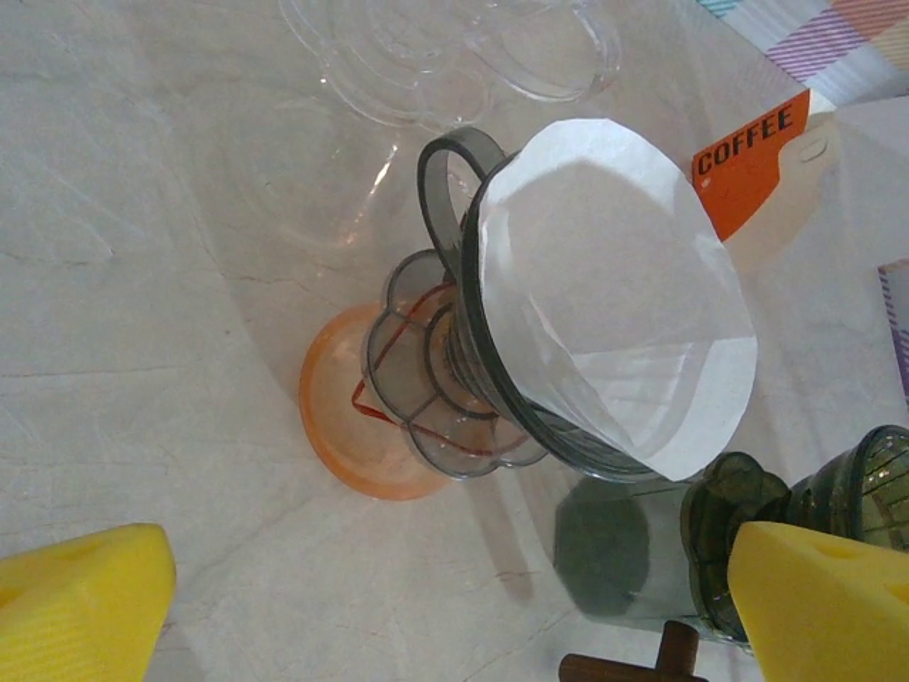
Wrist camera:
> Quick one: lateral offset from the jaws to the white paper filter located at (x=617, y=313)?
From here, 6.0 centimetres to the right.
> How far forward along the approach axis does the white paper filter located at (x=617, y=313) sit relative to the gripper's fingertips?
Looks like 11.5 centimetres.
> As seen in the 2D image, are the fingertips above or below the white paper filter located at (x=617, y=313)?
The fingertips appear below the white paper filter located at (x=617, y=313) in the 2D image.
